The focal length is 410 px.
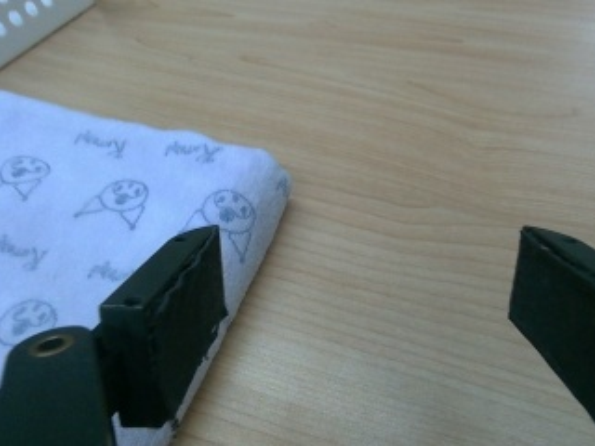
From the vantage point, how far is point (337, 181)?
200mm

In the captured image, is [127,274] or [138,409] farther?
[127,274]

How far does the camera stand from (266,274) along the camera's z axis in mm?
172

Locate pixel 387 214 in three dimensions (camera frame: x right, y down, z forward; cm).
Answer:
(4.2, -0.4, 18.3)

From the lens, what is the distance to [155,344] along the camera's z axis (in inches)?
2.65

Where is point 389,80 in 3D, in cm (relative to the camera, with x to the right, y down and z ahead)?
(5.7, -8.8, 24.6)

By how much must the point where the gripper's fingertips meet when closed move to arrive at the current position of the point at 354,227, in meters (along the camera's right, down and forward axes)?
(0.007, -0.004, 0.070)

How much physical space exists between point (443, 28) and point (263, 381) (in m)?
0.26

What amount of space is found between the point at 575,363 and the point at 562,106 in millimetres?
196

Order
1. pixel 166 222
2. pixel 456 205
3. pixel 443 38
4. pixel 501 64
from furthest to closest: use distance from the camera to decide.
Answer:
pixel 443 38 → pixel 501 64 → pixel 456 205 → pixel 166 222

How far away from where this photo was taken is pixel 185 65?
282 mm

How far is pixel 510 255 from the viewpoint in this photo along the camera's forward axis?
0.16 meters

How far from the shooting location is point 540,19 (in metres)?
0.27

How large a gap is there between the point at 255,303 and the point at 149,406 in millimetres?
96

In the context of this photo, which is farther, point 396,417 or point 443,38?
point 443,38

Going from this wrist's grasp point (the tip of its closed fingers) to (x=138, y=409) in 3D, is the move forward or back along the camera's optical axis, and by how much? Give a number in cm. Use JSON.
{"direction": "back", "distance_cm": 4.2}

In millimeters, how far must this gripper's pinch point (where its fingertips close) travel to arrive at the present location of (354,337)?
53

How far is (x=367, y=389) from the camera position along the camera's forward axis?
0.14 metres

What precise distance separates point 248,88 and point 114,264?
0.15 m

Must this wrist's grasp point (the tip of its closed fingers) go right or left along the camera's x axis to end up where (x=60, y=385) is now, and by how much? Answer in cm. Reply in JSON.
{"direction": "left", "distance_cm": 4.9}

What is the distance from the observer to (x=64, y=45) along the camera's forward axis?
1.040 feet

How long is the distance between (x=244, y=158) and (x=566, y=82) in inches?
7.85

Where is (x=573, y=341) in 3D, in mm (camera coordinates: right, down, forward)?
(52, 22, 72)

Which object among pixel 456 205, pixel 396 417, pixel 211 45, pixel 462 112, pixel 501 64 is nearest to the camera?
pixel 396 417

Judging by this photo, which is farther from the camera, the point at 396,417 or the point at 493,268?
the point at 493,268

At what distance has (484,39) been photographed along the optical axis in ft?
0.86

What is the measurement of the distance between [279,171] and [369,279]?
60 millimetres
